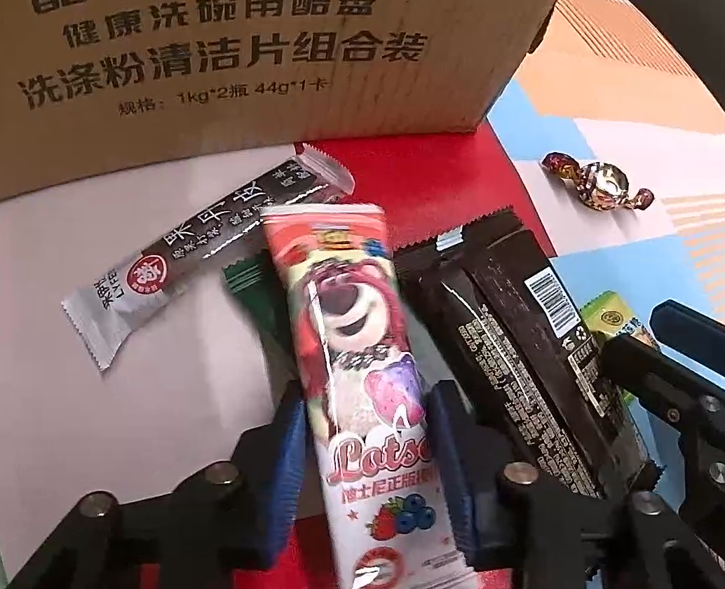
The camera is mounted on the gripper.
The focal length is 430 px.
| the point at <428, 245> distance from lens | 14 cm |
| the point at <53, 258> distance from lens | 13 cm |
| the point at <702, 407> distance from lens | 9 cm |
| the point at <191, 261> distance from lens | 12 cm |
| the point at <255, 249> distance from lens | 14 cm |
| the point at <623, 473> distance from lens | 12 cm |
